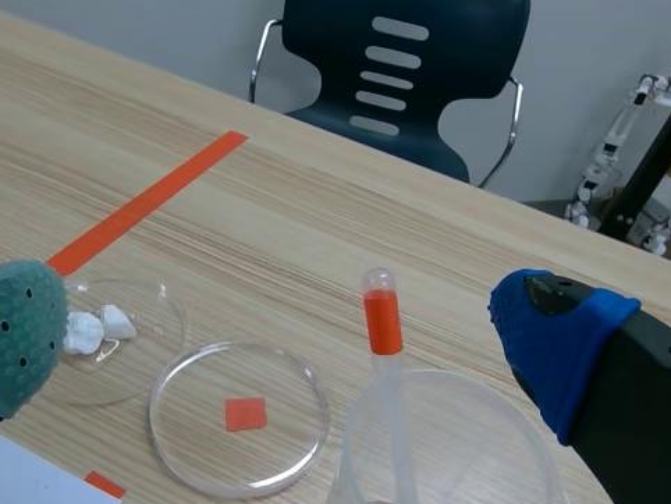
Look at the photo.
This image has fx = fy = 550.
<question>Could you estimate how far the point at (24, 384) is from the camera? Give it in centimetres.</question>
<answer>Around 9.8 centimetres.</answer>
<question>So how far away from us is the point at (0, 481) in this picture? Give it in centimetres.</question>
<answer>Around 23.2 centimetres.</answer>
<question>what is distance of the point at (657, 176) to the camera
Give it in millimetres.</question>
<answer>Around 1628 millimetres.</answer>
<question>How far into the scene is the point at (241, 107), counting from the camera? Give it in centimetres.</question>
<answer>Around 54.5 centimetres.</answer>
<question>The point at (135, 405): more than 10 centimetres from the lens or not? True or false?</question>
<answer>True.</answer>
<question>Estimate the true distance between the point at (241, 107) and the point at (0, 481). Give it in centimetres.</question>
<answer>Around 40.1 centimetres.</answer>
